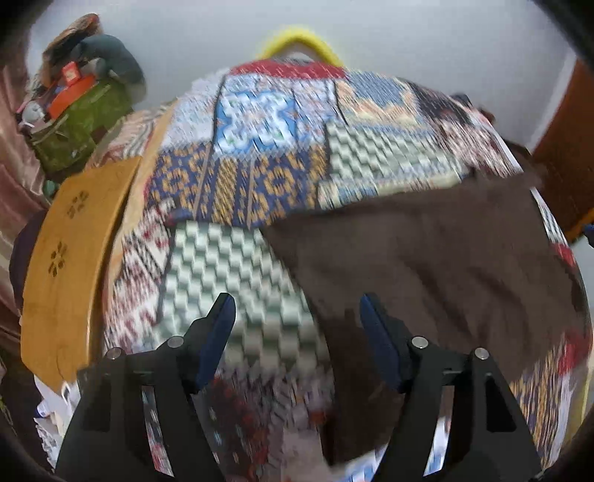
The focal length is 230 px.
the surface at x=433, y=285 range from camera = 155mm
farther target (the surface at x=491, y=252, the surface at x=193, y=195) = the surface at x=193, y=195
distance between the surface at x=149, y=217 and the surface at x=193, y=195 = 68mm
the surface at x=312, y=138-the surface at x=402, y=238 closer to camera = the surface at x=402, y=238
the surface at x=149, y=217 vs the surface at x=207, y=115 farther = the surface at x=207, y=115
